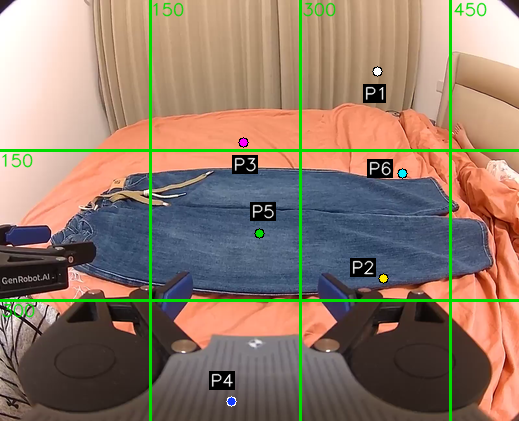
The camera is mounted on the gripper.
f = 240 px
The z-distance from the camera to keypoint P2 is 361 mm.
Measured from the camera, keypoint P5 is 463 mm away.
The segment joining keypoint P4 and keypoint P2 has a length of 388 mm.
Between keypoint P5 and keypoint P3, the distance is 438 mm.
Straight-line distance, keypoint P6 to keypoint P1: 1456 mm.
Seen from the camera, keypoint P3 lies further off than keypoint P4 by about 747 mm.
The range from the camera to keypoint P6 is 621 mm.
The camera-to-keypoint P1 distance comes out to 1499 mm.
